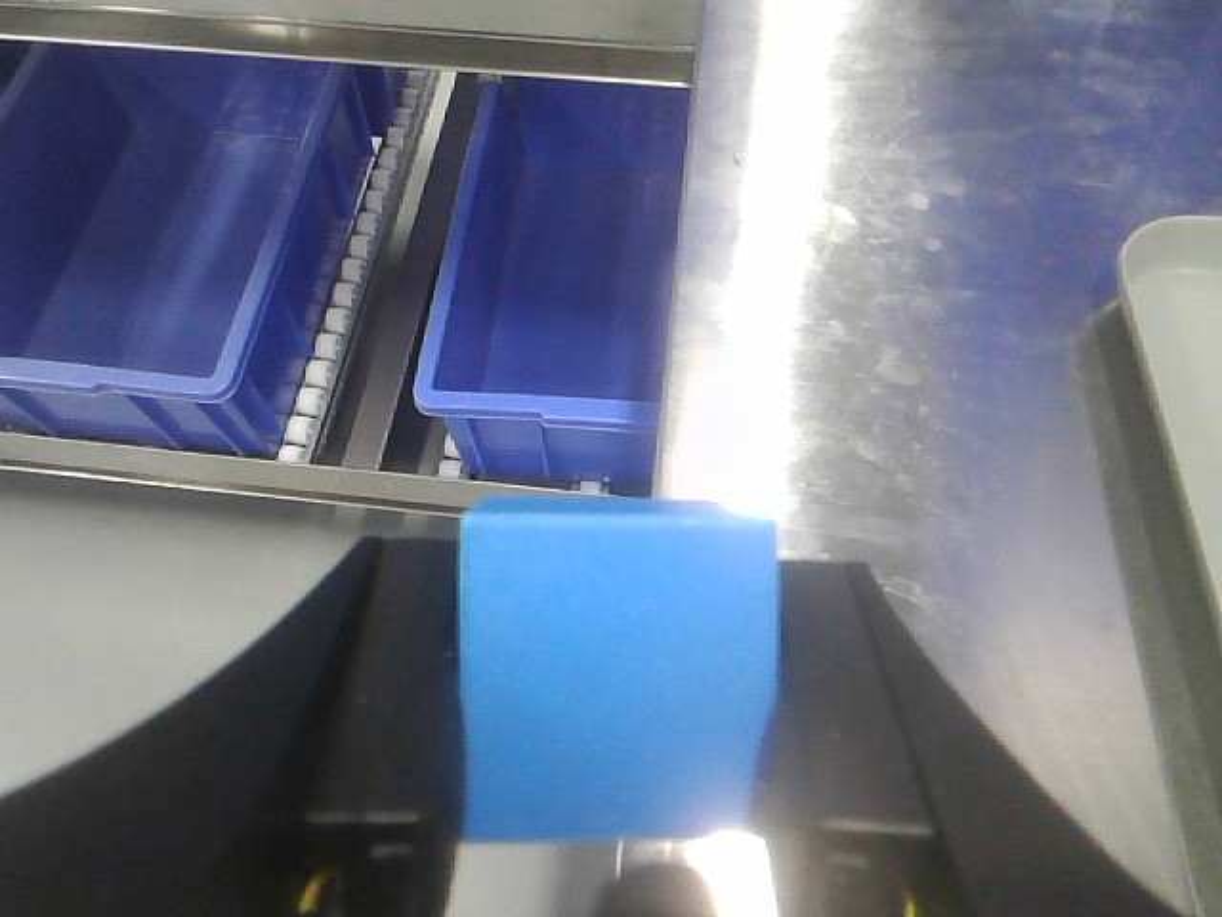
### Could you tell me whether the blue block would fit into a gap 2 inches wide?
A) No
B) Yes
B

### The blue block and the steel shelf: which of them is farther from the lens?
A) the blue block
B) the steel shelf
B

